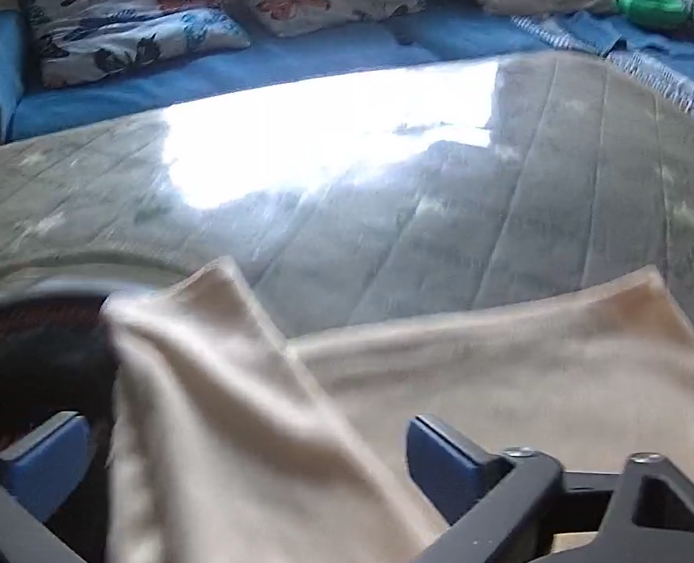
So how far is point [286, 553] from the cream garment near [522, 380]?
Around 125 mm
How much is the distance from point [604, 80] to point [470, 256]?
Around 350 mm
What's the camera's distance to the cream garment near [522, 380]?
Around 247 mm
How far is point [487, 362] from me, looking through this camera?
Around 255 mm
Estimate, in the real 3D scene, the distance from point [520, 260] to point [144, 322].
Around 204 mm
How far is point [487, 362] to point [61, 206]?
Around 292 mm
